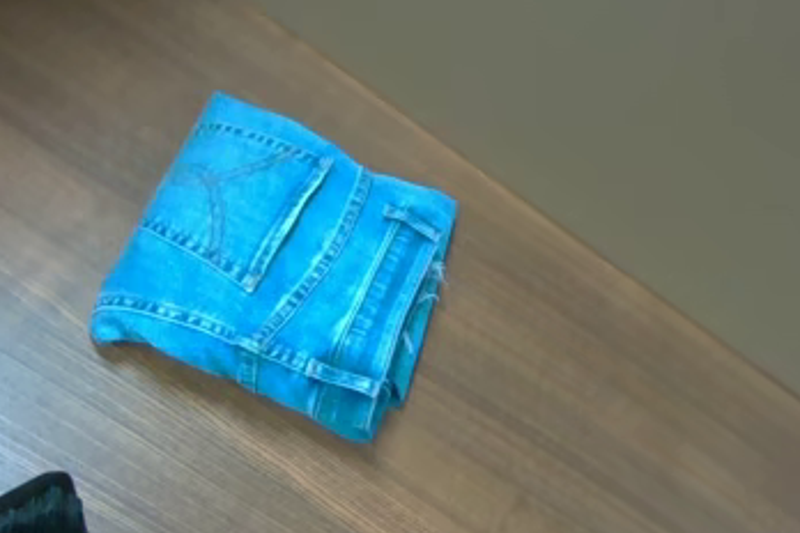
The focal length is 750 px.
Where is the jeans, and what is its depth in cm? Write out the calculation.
Location: (274, 281)
Opposite edges: (146, 212), (427, 320)
Size in pixels = sqrt((427 - 146)^2 + (320 - 212)^2) = 301 px
Actual size ≈ 23.0 cm
Distance = focal length * actual size / size in pixels = 750 * 23.0 / 301 = 57.3 cm
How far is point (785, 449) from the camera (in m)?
0.744
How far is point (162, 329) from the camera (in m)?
0.494
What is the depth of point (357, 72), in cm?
75.9
